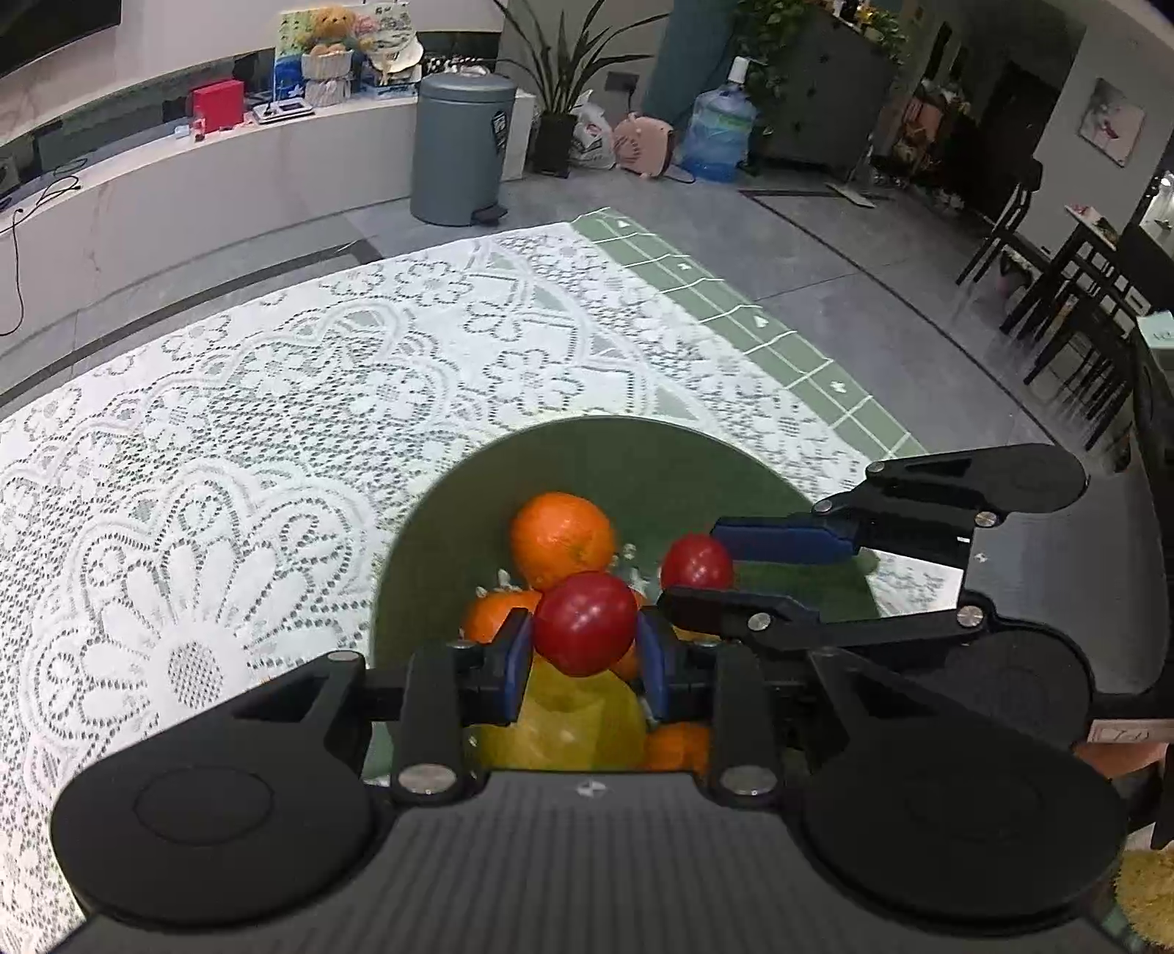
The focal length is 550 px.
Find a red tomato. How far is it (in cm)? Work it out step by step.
Location: (585, 624)
Opposite edges: (585, 572), (585, 676)
Apparent span = 676 − 572 = 104 px
True span ≈ 2.9 cm
Depth = focal length × true span ÷ apparent span = 550 × 2.9 ÷ 104 = 15.3 cm
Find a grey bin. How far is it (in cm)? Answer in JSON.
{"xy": [462, 146], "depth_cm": 113.2}
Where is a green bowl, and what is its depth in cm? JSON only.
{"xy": [455, 528], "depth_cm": 20.8}
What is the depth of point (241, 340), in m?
0.33
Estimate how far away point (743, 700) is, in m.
0.08
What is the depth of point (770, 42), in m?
1.68
